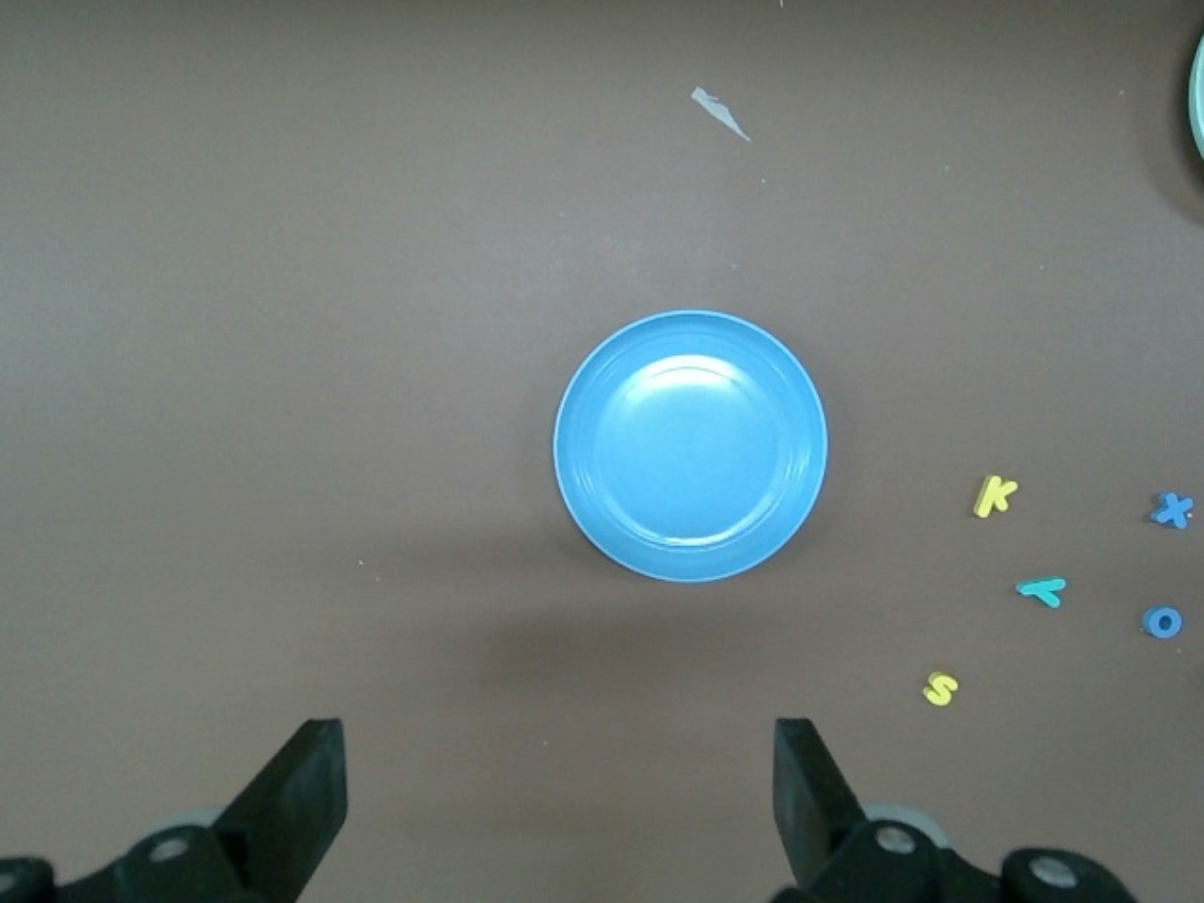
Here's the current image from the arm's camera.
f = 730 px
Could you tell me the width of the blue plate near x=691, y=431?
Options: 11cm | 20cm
20cm
